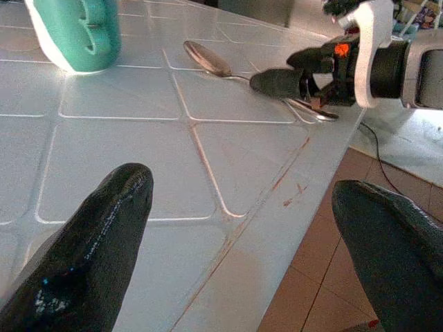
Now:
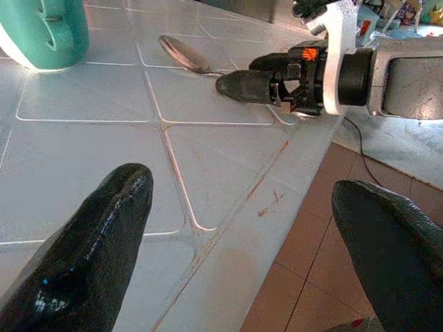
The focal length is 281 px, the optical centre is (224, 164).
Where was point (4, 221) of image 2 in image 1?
[56, 204]
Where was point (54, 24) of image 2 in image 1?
[94, 30]
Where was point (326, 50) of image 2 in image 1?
moved
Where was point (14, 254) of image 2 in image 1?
hidden
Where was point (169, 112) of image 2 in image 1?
[196, 111]
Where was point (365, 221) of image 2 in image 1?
on the gripper
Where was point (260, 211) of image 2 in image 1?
[285, 202]
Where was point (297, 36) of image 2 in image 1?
[315, 39]
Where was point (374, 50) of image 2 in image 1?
moved
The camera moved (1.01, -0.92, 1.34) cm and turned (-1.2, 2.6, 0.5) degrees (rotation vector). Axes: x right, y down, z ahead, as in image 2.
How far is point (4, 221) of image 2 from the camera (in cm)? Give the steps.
Same point in image 1: (56, 204)
Lens distortion: small
Corrected for the turn = (56, 204) rotated by (1.2, -2.6, -0.5) degrees = (39, 201)
Parallax in x = 39 - 4 = 35 px
Pixels from centre = 39 - 224 = -185 px
Depth = (focal length * move right - pixels from centre * move ahead) / parallax = (281 * 1.01 - (-185) * 1.34) / 35 = (283.81 - (-247.9)) / 35 = 531.71 / 35 = 15.2 cm
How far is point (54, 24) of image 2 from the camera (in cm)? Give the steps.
Same point in image 1: (94, 30)
Lens distortion: small
Corrected for the turn = (94, 30) rotated by (1.2, -2.6, -0.5) degrees = (75, 21)
Parallax in x = 75 - 54 = 21 px
Pixels from centre = 75 - 224 = -149 px
Depth = (focal length * move right - pixels from centre * move ahead) / parallax = (281 * 1.01 - (-149) * 1.34) / 21 = (283.81 - (-199.66)) / 21 = 483.47 / 21 = 23.0 cm
